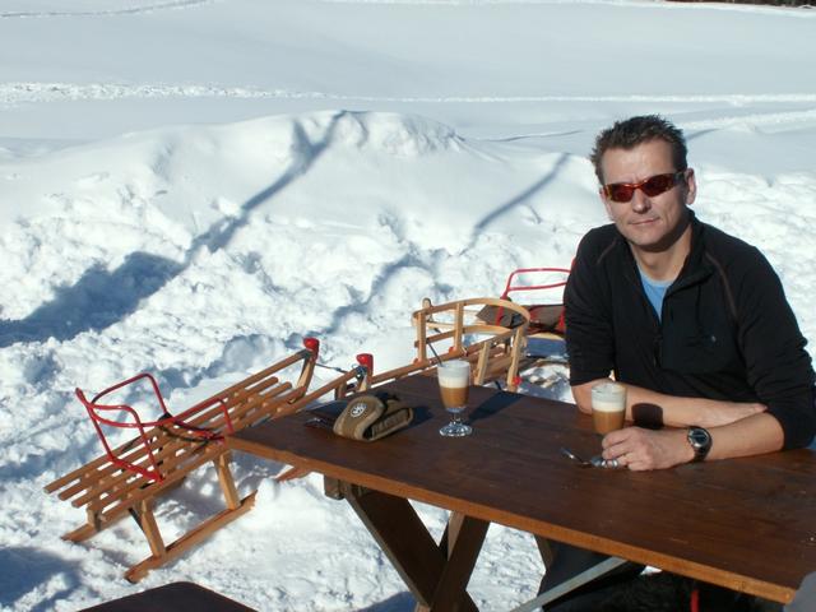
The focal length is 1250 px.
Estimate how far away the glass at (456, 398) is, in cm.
252.4
